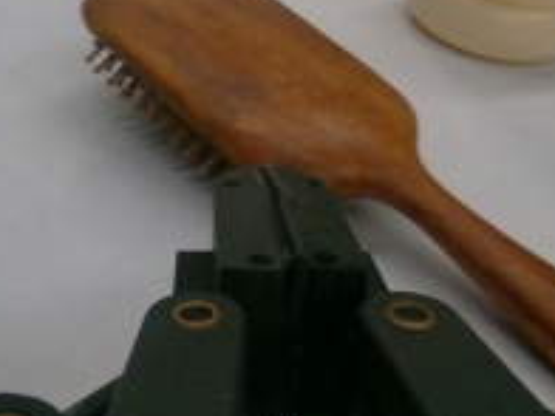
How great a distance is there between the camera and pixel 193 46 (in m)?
0.22

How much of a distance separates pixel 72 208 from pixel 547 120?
0.23 meters

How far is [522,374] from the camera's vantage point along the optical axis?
0.20 m

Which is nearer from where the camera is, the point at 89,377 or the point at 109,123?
the point at 89,377

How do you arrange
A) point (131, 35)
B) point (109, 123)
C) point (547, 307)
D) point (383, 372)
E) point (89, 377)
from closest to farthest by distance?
point (383, 372) < point (89, 377) < point (547, 307) < point (131, 35) < point (109, 123)

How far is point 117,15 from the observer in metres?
0.23

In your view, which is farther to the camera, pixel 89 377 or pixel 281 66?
pixel 281 66

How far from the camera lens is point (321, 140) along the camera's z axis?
20.7cm

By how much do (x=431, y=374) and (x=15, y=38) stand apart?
291 millimetres

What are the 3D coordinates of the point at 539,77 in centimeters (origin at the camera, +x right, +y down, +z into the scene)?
(14.1, -7.1, 35.3)

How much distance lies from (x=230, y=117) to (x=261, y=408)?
0.14 metres

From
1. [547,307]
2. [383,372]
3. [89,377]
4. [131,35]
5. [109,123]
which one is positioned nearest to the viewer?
[383,372]

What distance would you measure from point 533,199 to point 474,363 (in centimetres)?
21.9

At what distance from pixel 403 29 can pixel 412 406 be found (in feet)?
1.11

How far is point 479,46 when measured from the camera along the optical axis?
1.145ft

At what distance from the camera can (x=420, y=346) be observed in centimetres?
7.0

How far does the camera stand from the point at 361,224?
0.779 feet

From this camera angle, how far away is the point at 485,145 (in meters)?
0.29

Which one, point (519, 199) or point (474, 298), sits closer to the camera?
point (474, 298)

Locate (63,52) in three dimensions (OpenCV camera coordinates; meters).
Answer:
(-0.105, -0.077, 0.292)

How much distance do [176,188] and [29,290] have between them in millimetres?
71

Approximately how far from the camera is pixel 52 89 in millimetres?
268

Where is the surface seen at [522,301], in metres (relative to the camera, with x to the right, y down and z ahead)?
(0.076, 0.029, 0.203)
